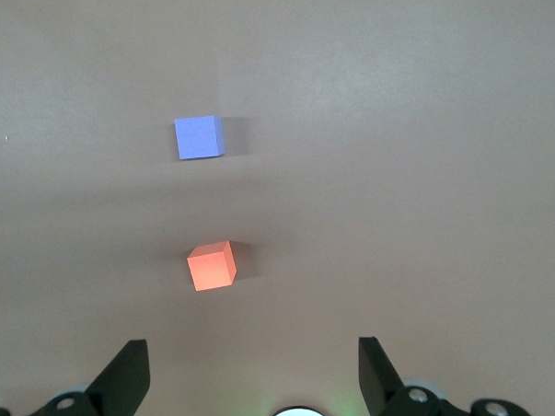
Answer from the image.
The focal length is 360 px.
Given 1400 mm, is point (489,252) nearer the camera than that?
Yep
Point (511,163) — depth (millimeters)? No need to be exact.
593 mm
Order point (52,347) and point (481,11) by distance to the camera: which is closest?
Point (481,11)
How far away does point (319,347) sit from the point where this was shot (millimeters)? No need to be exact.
684 mm
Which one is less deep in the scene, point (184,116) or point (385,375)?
Point (385,375)
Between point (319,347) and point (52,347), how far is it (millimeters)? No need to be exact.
529 mm
